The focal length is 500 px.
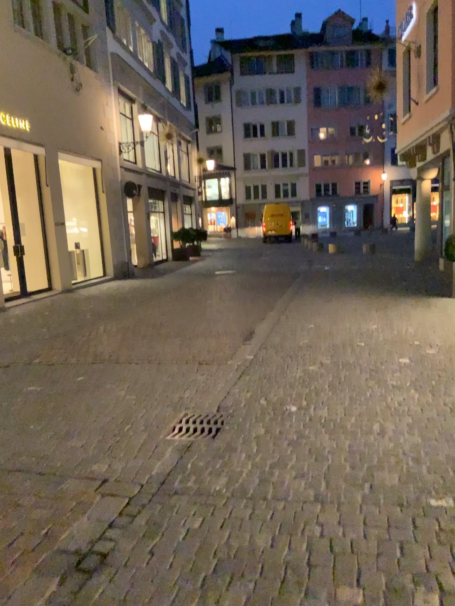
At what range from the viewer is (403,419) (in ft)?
11.1

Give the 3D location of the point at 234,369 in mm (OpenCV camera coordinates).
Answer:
(79, 714, 4910)

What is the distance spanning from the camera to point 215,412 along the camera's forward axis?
3.82 m

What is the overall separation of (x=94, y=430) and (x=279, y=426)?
4.27ft

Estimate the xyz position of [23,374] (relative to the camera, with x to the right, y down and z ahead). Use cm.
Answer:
(-202, 77, 500)

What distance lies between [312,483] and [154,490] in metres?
0.85

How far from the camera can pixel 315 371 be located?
15.2ft

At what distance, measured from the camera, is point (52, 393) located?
4391 mm

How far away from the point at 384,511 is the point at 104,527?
1.32 m

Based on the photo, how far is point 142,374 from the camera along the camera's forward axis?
488 centimetres

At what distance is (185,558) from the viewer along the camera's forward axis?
211 cm

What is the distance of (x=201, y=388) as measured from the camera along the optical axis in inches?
174

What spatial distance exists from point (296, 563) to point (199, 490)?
0.77m

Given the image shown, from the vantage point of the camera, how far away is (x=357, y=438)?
3146mm

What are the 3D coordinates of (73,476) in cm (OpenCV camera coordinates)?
(-89, 104, 291)

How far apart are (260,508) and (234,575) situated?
1.57 feet

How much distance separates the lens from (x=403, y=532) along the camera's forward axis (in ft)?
7.11
